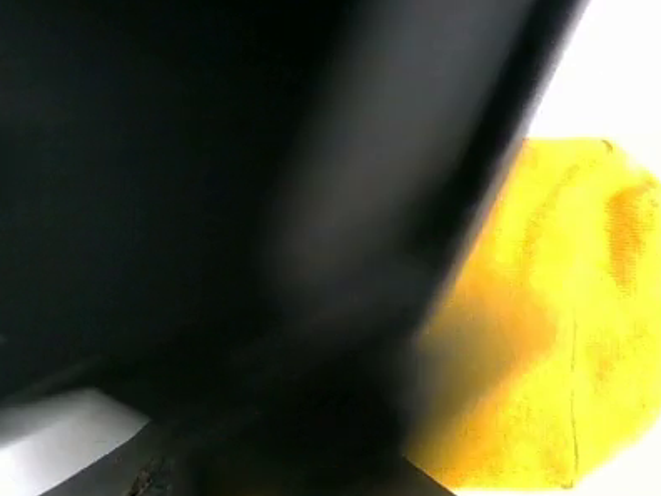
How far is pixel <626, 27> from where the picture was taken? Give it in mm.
151
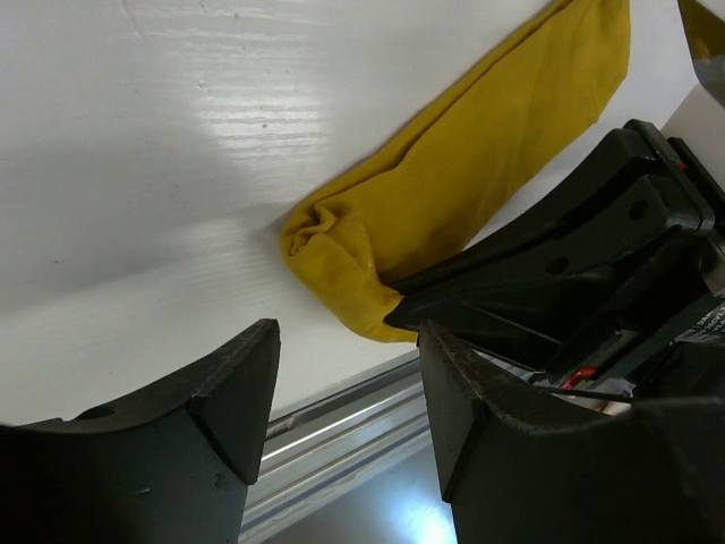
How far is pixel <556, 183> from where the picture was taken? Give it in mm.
294
